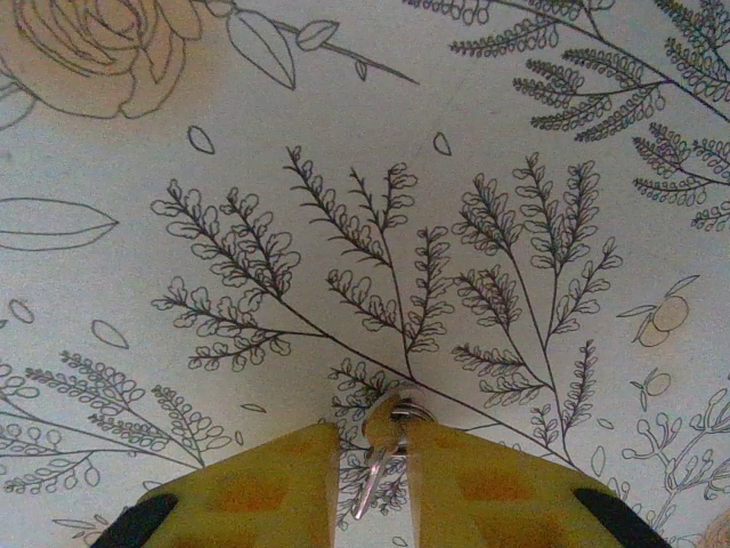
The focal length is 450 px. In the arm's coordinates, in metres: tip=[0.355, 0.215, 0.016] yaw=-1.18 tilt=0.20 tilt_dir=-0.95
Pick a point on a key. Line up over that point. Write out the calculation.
Key: pixel (372, 477)
Going straight down, the gripper lands at: (372, 437)
Error right in the picture ≈ 0.000 m
Error up in the picture ≈ -0.014 m
Picture right, in the arm's axes = (cos(yaw), sin(yaw)) = (cos(-1.18), sin(-1.18)) = (0.381, -0.925)
Picture up, in the arm's axes = (-sin(yaw), cos(yaw)) = (0.925, 0.381)
Move = error right × picture right + error up × picture up = 0.000 × (0.381, -0.925) + (-0.014) × (0.925, 0.381) = (-0.013, -0.005) m
Goal = tip + move = (0.355, 0.215) + (-0.013, -0.005) = (0.342, 0.210) m
Length of the move = √((-0.013)² + (-0.005)²) = 0.014 m
Lined up already (within 0.02 m)? 0.014 < 0.02, so yes
